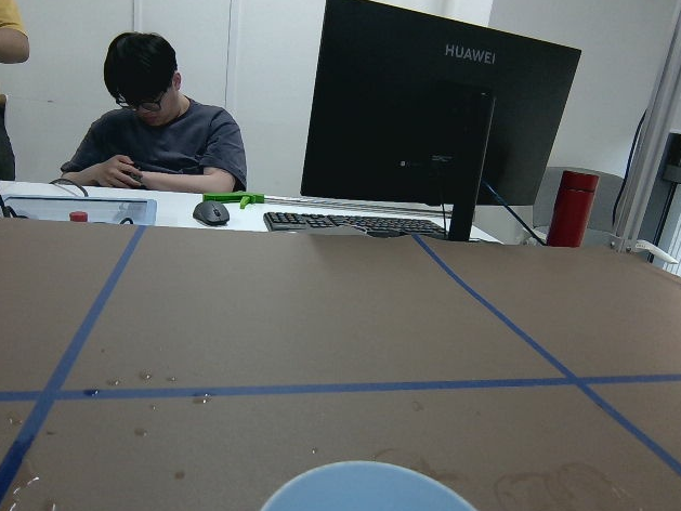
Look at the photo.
The spot at pixel 218,383 or the spot at pixel 55,56, farther from camera? The spot at pixel 55,56
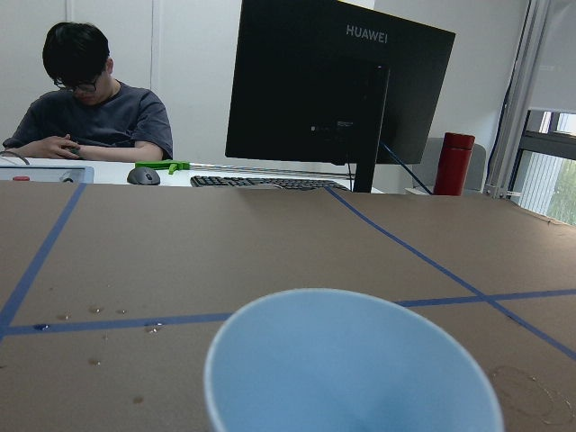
The spot at pixel 398,94 or the spot at pixel 298,179, farther from camera? The spot at pixel 298,179
